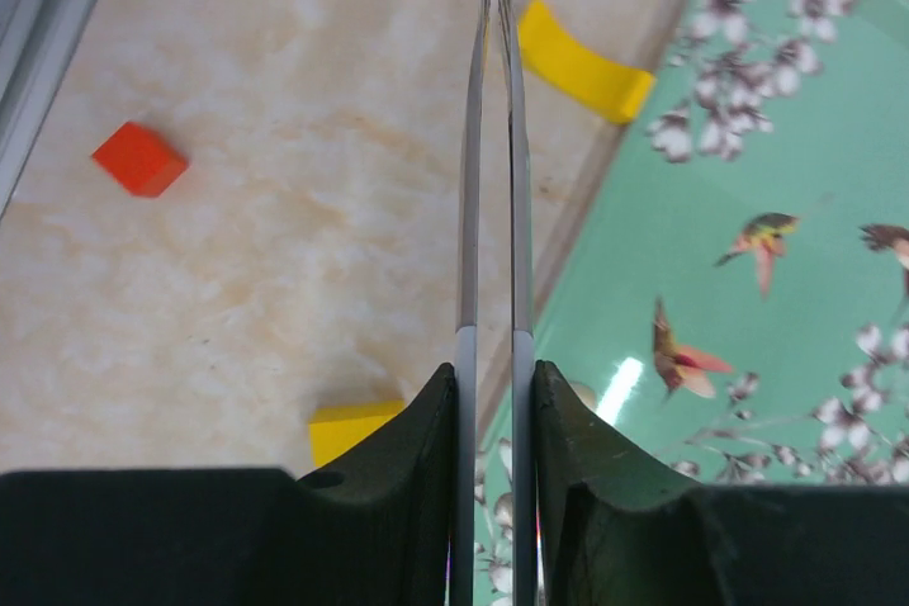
Turning the picture 90 degrees clockwise into portrait, which half would hold the green tray located at column 885, row 370, the bottom or top? bottom
To approach the yellow block located at column 344, row 424 from its side facing away from the gripper, should you come in from the left or right, in the camera's view? left
